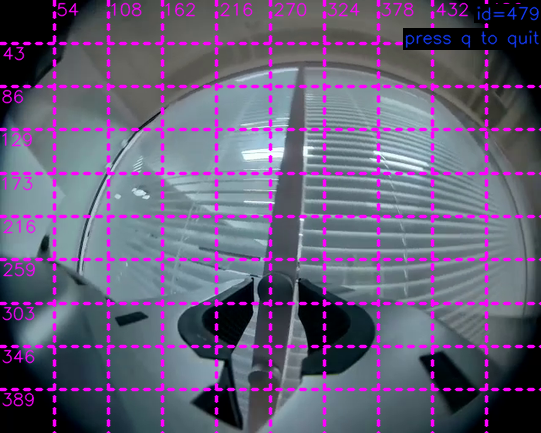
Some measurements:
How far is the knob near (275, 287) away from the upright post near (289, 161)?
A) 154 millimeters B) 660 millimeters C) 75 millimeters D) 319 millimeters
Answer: A
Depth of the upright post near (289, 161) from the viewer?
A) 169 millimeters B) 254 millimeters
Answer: A
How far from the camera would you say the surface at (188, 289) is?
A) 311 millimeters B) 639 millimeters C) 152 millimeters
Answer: C
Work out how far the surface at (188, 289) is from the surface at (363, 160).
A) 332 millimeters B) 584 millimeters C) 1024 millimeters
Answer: A
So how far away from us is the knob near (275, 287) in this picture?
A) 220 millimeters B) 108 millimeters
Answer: B
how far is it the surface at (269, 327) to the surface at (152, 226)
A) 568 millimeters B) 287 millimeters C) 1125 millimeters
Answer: B
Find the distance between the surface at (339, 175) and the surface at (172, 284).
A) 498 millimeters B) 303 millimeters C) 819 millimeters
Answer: B
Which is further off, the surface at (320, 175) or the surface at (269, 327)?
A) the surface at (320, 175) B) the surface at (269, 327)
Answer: A
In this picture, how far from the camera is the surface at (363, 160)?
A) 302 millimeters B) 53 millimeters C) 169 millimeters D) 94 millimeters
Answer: C
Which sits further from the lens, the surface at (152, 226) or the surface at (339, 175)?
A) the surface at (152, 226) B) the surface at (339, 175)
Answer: A
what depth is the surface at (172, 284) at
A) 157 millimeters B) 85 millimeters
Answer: A
